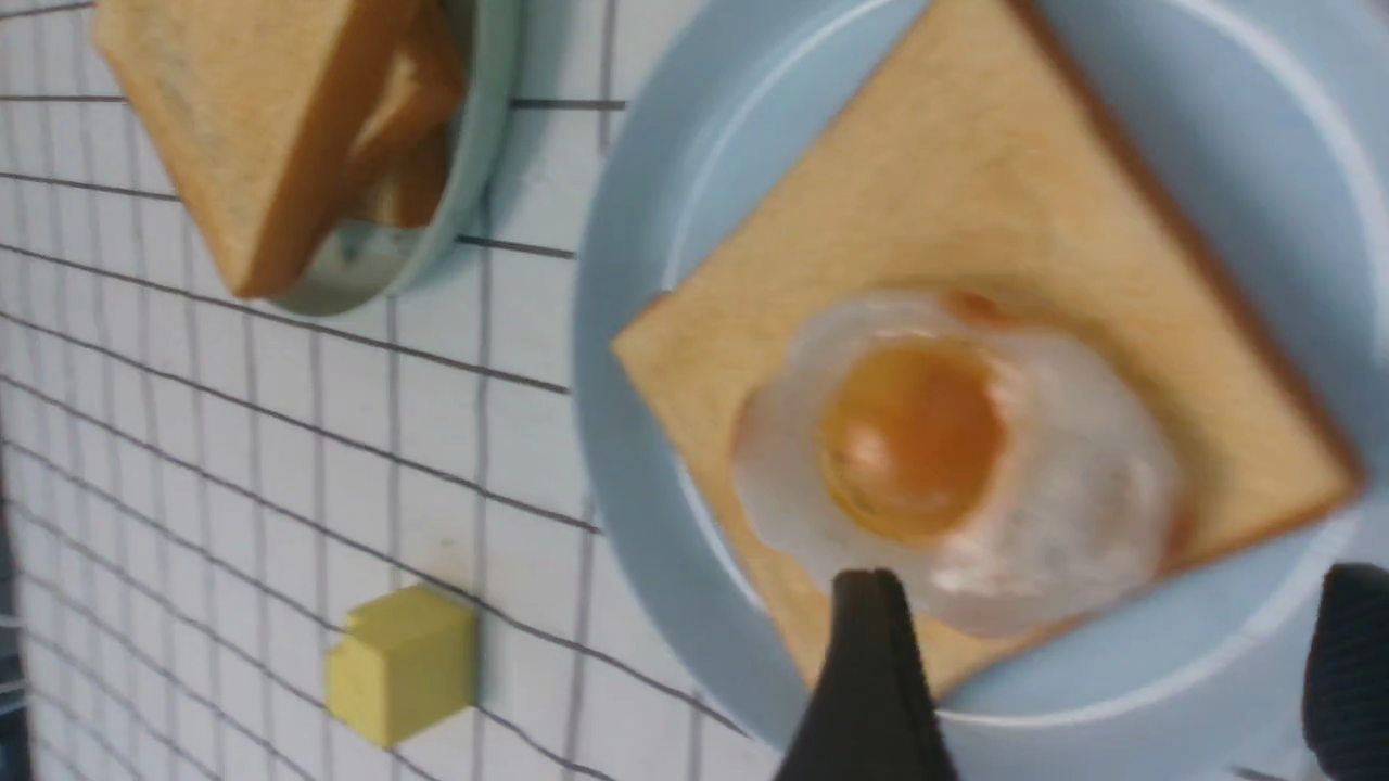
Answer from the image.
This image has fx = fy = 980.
[request] How wide is the yellow cube, so I know how far to open the claw (inches)?
[reply] Best guess: 2.2 in.
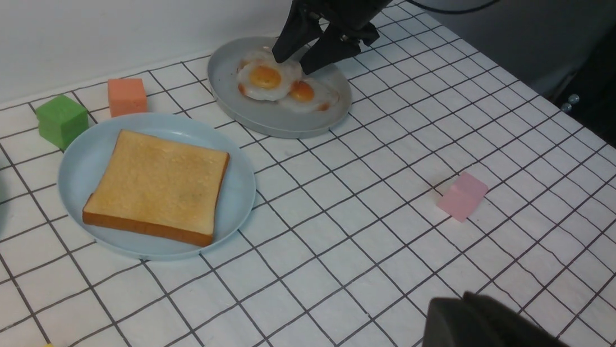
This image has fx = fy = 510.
[request] How wide is the pink cube, so I know how far to open the claw (inches)?
[reply] Best guess: 1.4 in.
